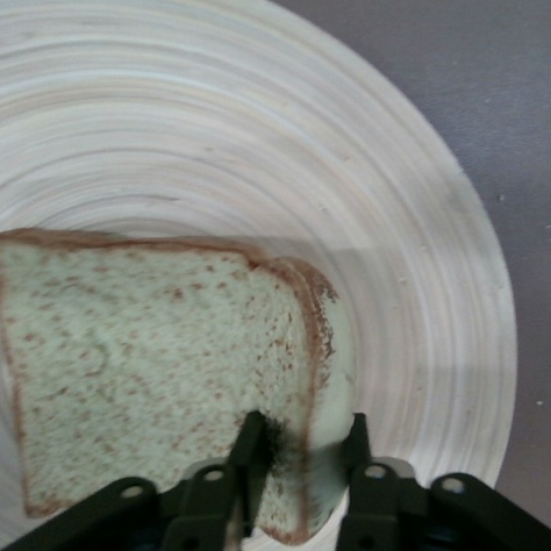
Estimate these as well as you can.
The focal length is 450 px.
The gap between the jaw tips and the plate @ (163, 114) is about 130 millimeters.
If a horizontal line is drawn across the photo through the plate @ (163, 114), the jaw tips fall below it.
